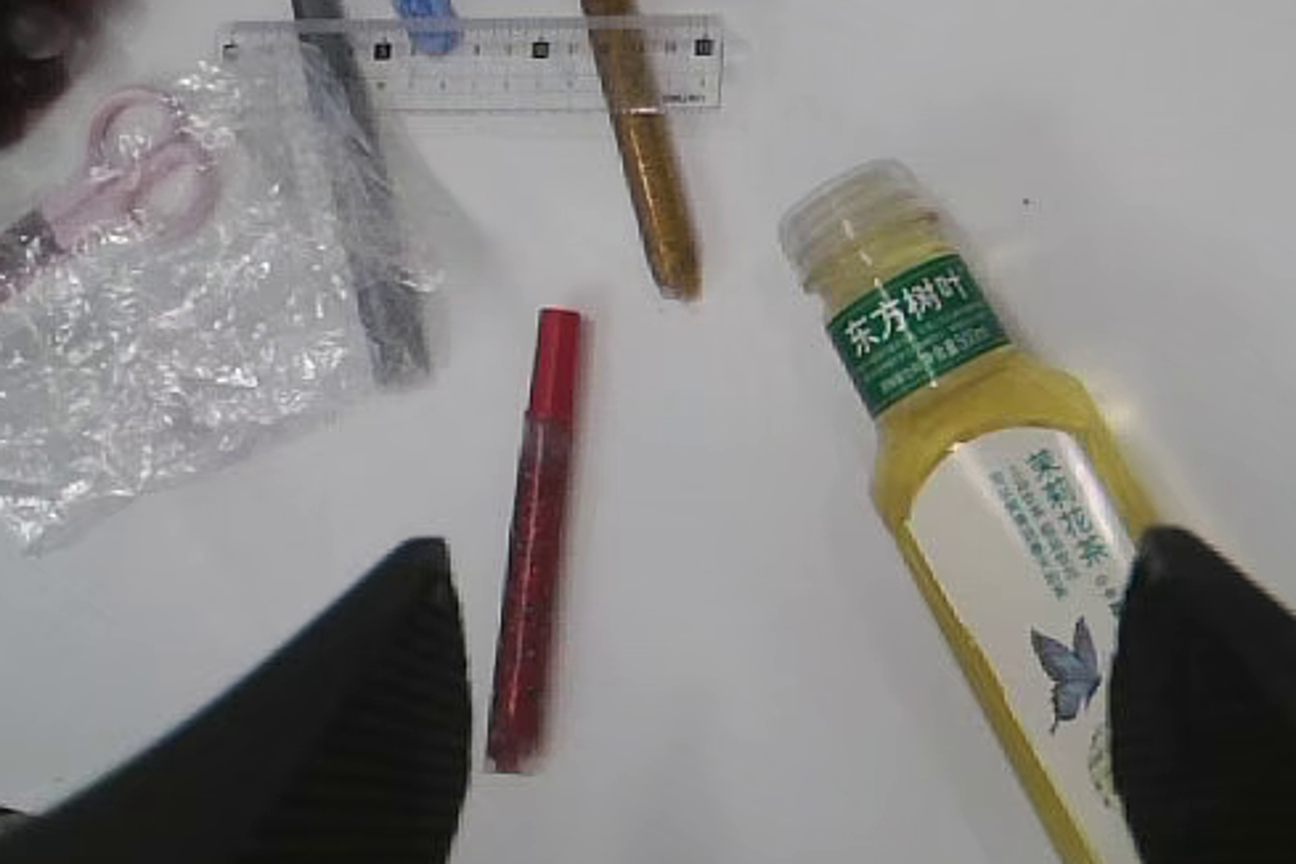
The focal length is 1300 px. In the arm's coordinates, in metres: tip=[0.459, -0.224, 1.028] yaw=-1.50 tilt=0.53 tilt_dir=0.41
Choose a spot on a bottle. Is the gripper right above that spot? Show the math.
Bottle: at (1011, 504)
Going straight down, the gripper lands at: (922, 460)
Error right in the picture ≈ 0.020 m
Error up in the picture ≈ -0.009 m
Picture right, in the arm's axes = (cos(yaw), sin(yaw)) = (cos(-1.50), sin(-1.50)) = (0.071, -0.997)
Picture up, in the arm's axes = (-sin(yaw), cos(yaw)) = (0.997, 0.071)
Move = error right × picture right + error up × picture up = 0.020 × (0.071, -0.997) + (-0.009) × (0.997, 0.071) = (-0.008, -0.021) m
New position = tip + move = (0.459, -0.224) + (-0.008, -0.021) = (0.451, -0.245) m
Length of the move = √((-0.008)² + (-0.021)²) = 0.022 m
Lined up (within 0.02 m)? 0.022 ≥ 0.02, so no
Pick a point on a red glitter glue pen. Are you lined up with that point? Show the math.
Red glitter glue pen: at (544, 454)
Going straight down, the gripper lands at: (922, 460)
Error right in the picture ≈ -0.111 m
Error up in the picture ≈ -0.001 m
Picture right, in the arm's axes = (cos(yaw), sin(yaw)) = (cos(-1.50), sin(-1.50)) = (0.071, -0.997)
Picture up, in the arm's axes = (-sin(yaw), cos(yaw)) = (0.997, 0.071)
Move = error right × picture right + error up × picture up = -0.111 × (0.071, -0.997) + (-0.001) × (0.997, 0.071) = (-0.009, 0.111) m
New position = tip + move = (0.459, -0.224) + (-0.009, 0.111) = (0.450, -0.113) m
Length of the move = √((-0.009)² + 0.111²) = 0.111 m
Lined up (within 0.02 m)? 0.111 ≥ 0.02, so no
